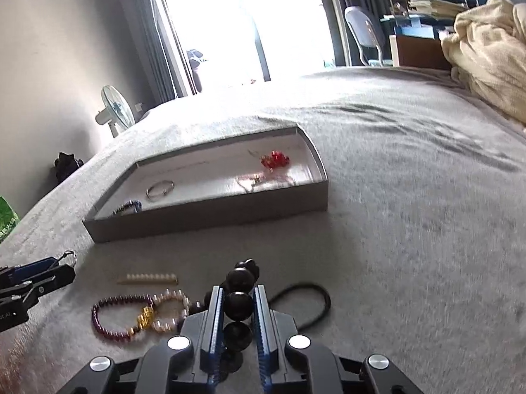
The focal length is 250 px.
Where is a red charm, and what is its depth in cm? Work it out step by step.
Pixel: (277, 159)
Endpoints: (261, 163), (287, 156)
Size in the image = sqrt((287 - 261)^2 + (163 - 156)^2) = 27 px
True size ≈ 3.8 cm
Depth = focal length * true size / size in the image = 250 * 3.8 / 27 = 35.2 cm
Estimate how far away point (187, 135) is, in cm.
58.9
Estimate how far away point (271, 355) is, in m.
0.072
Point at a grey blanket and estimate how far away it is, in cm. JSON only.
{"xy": [440, 246], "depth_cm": 17.3}
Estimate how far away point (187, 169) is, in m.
0.416
